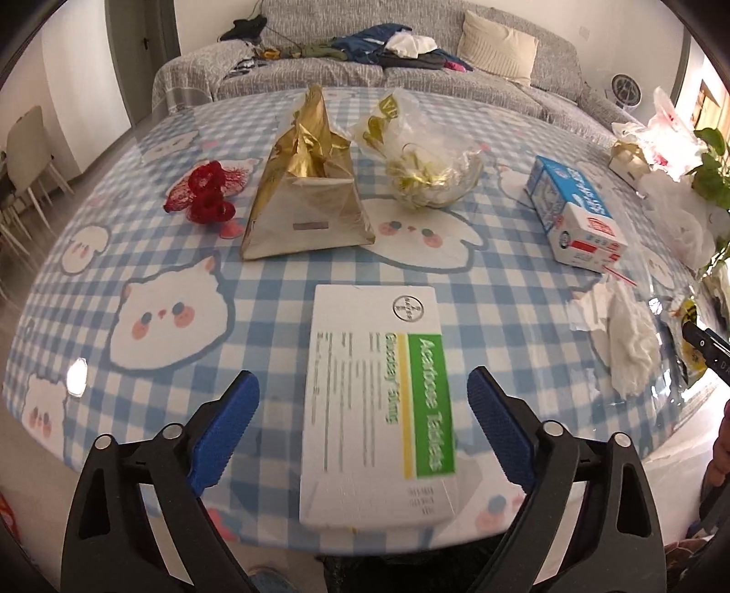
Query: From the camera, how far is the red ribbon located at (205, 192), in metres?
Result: 0.179 m
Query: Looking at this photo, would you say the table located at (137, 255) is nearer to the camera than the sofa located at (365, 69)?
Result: Yes
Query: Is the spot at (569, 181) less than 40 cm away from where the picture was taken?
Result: Yes
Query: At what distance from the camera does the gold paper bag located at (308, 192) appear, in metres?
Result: 0.132 m
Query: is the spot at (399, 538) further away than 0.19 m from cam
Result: No
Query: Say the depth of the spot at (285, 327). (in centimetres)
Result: 15.1 cm
